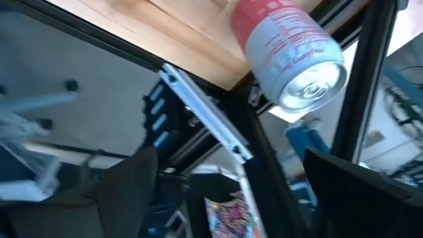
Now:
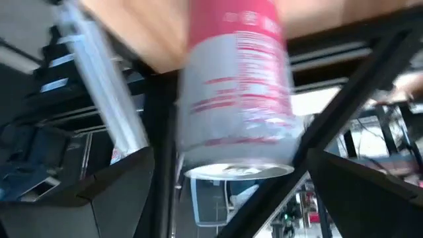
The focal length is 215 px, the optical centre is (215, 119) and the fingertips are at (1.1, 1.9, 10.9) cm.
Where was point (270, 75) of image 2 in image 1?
[300, 22]
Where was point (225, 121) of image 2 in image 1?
[286, 54]
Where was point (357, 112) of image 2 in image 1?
[387, 25]
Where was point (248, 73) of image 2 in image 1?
[286, 27]
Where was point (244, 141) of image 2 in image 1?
[302, 58]
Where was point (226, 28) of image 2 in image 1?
[261, 17]
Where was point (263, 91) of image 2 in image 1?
[300, 30]
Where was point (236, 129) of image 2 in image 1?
[295, 54]
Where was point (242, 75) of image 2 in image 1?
[283, 30]
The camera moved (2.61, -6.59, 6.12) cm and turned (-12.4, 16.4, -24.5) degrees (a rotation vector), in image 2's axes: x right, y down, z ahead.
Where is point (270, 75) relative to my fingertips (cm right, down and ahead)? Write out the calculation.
Match in image 1: (300, 22)
Lens distortion: small
With the camera's turn undone = (300, 22) rotated by (12.4, -16.4, 24.5) degrees = (283, 7)
Shift in y = 7 - 75 = -68 px
Pixels from centre = 7 - 119 = -112 px
Depth = (focal length × move down - pixels from centre × move ahead) / shift = (215 × (-6.59) - (-112) × 6.12) / (-68) = (-1416.85 - (-685.44)) / (-68) = -731.41 / (-68) = 10.8 cm
Right of the camera = (x - centre x) × depth / focal length = (270 - 215) × 10.8 / 215 = 2.8 cm
Down from the camera = (y - centre y) × depth / focal length = (75 - 119) × 10.8 / 215 = -2.2 cm
From the fingertips = (right, down, depth) - fingertips = (2.8, -2.2, 10.8) - (1.1, 1.9, 10.9) = (1.7, -4.1, -0.1) cm
Between the fingers? no
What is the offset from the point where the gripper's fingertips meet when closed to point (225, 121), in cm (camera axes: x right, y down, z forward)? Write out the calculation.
Match in image 1: (286, 54)
Lens distortion: small
With the camera's turn undone = (286, 54) rotated by (12.4, -16.4, 24.5) degrees = (257, 31)
Shift in y = 31 - 121 = -90 px
Pixels from centre = 31 - 119 = -88 px
Depth = (focal length × move down - pixels from centre × move ahead) / shift = (215 × (-6.59) - (-88) × 6.12) / (-90) = (-1416.85 - (-538.56)) / (-90) = -878.29 / (-90) = 9.8 cm
Right of the camera = (x - centre x) × depth / focal length = (225 - 215) × 9.8 / 215 = 0.5 cm
Down from the camera = (y - centre y) × depth / focal length = (121 - 119) × 9.8 / 215 = 0.1 cm
From the fingertips = (right, down, depth) - fingertips = (0.5, 0.1, 9.8) - (1.1, 1.9, 10.9) = (-0.6, -1.8, -1.1) cm
Between the fingers? no
